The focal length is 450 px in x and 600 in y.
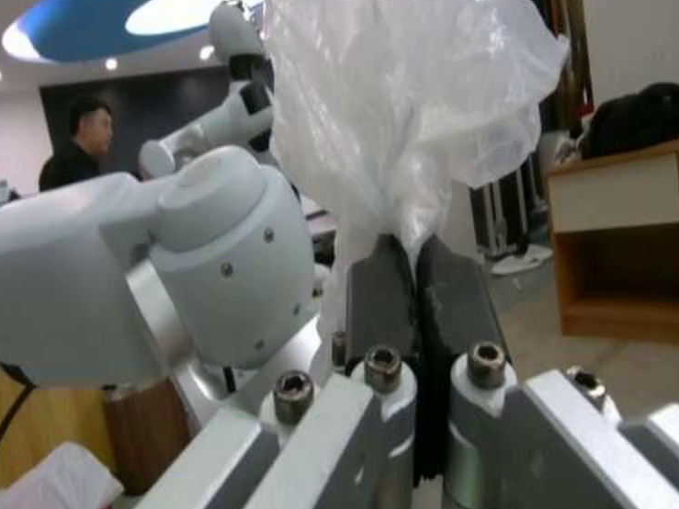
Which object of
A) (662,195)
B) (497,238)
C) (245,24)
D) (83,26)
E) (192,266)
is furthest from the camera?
(83,26)

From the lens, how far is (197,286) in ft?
0.839

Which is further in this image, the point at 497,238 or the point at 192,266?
the point at 497,238

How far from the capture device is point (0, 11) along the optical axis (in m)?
5.142

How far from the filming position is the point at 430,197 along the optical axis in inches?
5.17

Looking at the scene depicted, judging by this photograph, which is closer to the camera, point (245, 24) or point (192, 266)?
point (192, 266)

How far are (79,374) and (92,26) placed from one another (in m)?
6.025

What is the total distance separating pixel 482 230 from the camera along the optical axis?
2570mm

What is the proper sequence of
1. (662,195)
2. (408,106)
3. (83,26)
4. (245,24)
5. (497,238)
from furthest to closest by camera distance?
(83,26)
(497,238)
(245,24)
(662,195)
(408,106)

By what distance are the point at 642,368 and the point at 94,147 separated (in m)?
2.971

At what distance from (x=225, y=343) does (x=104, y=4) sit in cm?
617.3

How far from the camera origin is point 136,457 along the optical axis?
1.532 meters

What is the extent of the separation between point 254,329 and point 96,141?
3.028 metres

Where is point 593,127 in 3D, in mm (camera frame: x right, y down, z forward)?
(775, -292, 1320)

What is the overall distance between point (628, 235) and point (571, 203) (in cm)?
24.5

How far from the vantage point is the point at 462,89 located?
0.431 ft

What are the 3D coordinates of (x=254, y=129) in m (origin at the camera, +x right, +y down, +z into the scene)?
(-0.275, -0.311, 1.493)

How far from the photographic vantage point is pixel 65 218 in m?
0.280

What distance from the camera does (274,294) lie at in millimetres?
267

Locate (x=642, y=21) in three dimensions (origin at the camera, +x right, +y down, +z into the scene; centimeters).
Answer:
(138.4, -79.8, 195.3)

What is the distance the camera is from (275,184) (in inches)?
10.84

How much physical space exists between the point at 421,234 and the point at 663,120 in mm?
1441

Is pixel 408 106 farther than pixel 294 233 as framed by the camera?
No
